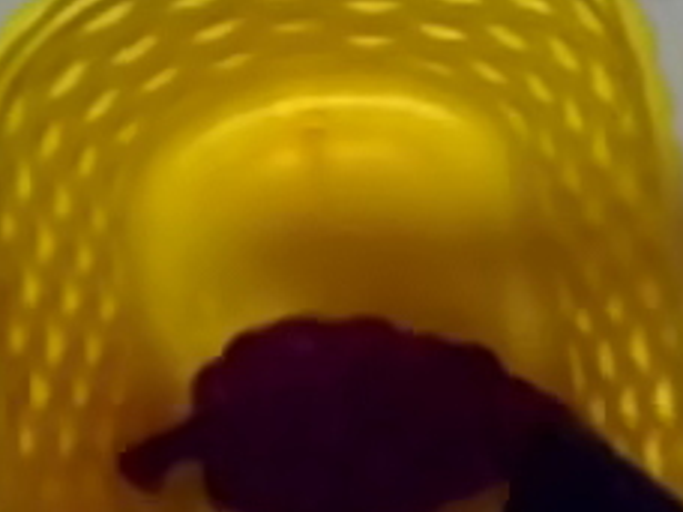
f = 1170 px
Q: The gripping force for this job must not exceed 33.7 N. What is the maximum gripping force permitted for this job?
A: The maximum permitted gripping force is 33.7 N.
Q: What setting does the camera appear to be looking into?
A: The inside of a perforated container
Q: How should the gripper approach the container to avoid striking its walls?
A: Slowly, through the open top
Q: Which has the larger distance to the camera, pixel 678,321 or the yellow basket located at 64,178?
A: The yellow basket located at 64,178
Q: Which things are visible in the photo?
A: A yellow perforated basket and a dark, bumpy-edged shape
